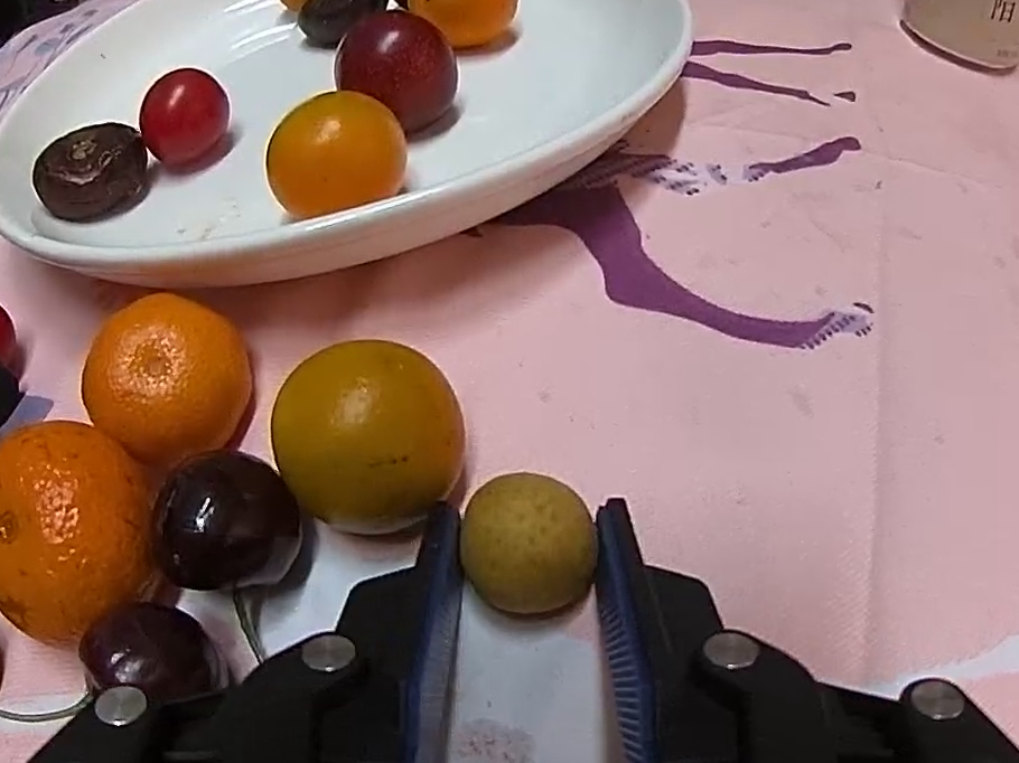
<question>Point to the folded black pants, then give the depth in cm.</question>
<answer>I'd need a view that shows the folded black pants, and this one doesn't.</answer>
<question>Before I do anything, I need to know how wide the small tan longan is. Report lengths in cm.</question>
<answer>Best guess: 2.3 cm.</answer>
